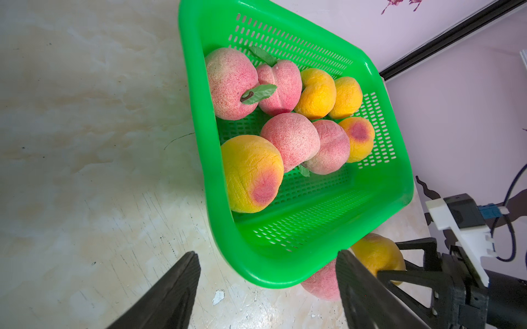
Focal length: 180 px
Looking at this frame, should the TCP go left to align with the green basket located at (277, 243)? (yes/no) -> No
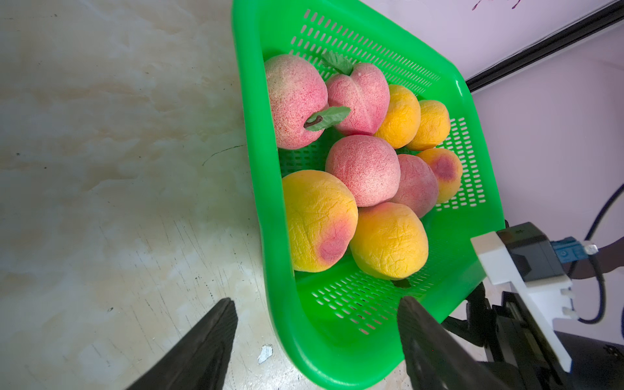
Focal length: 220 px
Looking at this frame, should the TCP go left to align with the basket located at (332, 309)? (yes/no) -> No
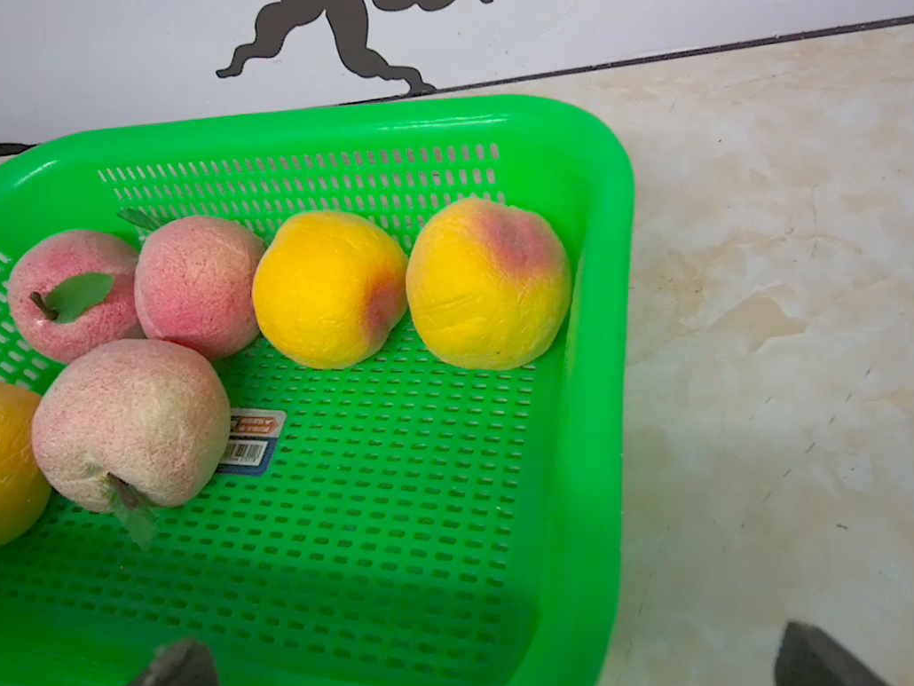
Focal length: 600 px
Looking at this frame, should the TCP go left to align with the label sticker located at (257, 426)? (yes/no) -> Yes
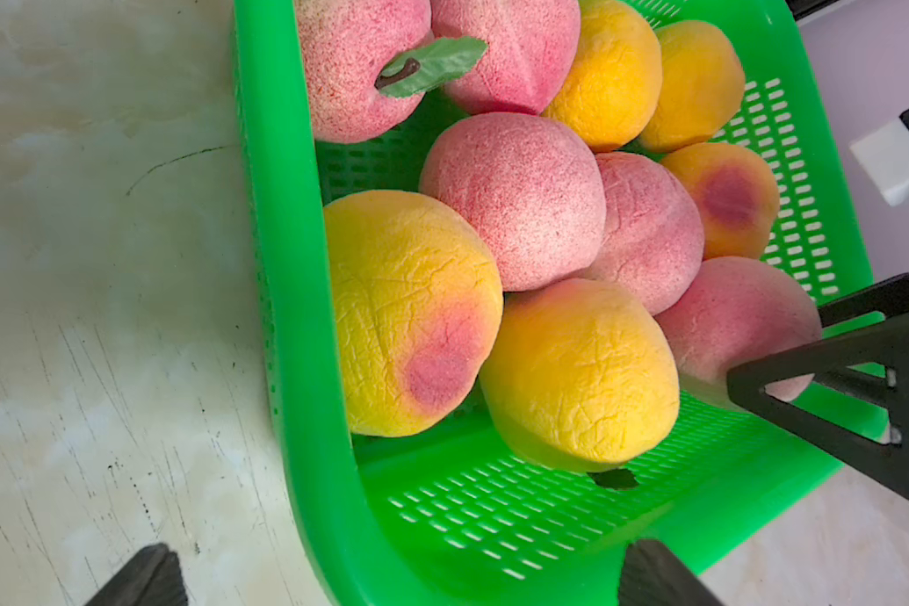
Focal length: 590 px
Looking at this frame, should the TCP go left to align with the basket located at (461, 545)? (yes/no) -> No
